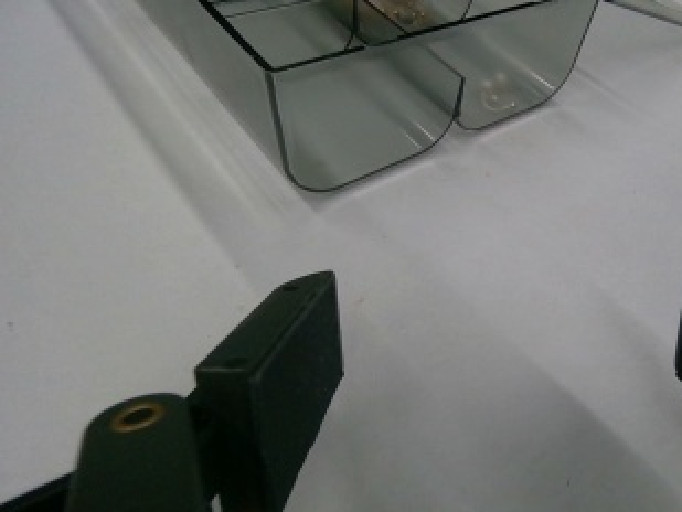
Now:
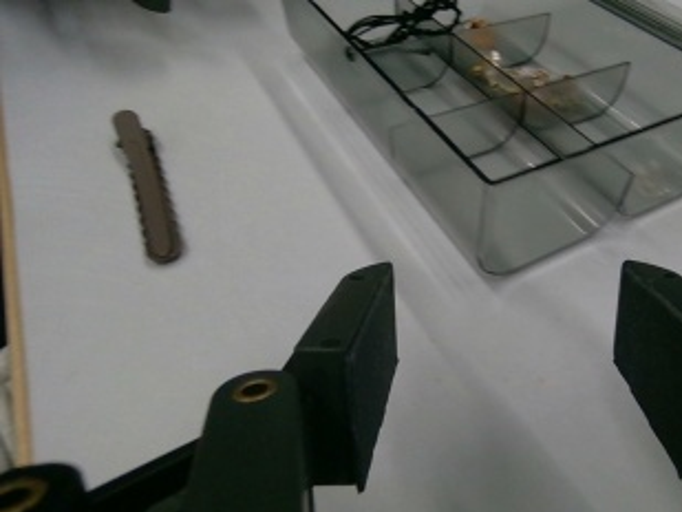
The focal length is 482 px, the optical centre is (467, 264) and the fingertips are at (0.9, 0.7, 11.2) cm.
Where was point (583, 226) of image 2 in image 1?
[419, 139]
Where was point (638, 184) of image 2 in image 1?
[483, 97]
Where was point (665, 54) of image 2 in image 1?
out of view
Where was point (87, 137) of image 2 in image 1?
out of view
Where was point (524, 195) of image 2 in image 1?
[326, 93]
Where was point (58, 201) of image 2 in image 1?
out of view
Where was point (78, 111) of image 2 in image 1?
out of view
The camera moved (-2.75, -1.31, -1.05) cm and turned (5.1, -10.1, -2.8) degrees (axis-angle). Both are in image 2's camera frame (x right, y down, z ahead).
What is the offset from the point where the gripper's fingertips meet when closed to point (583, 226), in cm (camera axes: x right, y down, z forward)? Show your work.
In image 1: (419, 139)
Lens distortion: small
Corrected for the turn = (419, 139) rotated by (-5.1, 10.1, 2.8) degrees = (509, 184)
Parallax in x = 509 − 583 = -74 px
Pixels from centre = 509 − 467 = 42 px
Depth = (focal length × move right − pixels from centre × move ahead) ÷ parallax = (482 × (-2.75) − 42 × (-1.05)) ÷ (-74) = (-1325.5 − (-44.1)) ÷ (-74) = -1281.4 ÷ (-74) = 17.3 cm
Right of the camera = (x − centre x) × depth ÷ focal length = (583 − 467) × 17.3 ÷ 482 = 4.2 cm
Down from the camera = (y − centre y) × depth ÷ focal length = (226 − 264) × 17.3 ÷ 482 = -1.4 cm
From the fingertips = (right, down, depth) − fingertips = (4.2, -1.4, 17.3) − (0.9, 0.7, 11.2) = (3.3, -2.1, 6.1) cm
Between the fingers? no
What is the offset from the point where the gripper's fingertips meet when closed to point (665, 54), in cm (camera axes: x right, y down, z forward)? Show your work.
In image 1: out of view, so can't triangulate
Estimated depth ≈ 20.1 cm
Right of the camera = (x − centre x) × depth ÷ focal length = (665 − 467) × 20.1 ÷ 482 = 8.3 cm
Down from the camera = (y − centre y) × depth ÷ focal length = (54 − 264) × 20.1 ÷ 482 = -8.8 cm
From the fingertips = (right, down, depth) − fingertips = (8.3, -8.8, 20.1) − (0.9, 0.7, 11.2) = (7.4, -9.5, 8.9) cm
Between the fingers? no
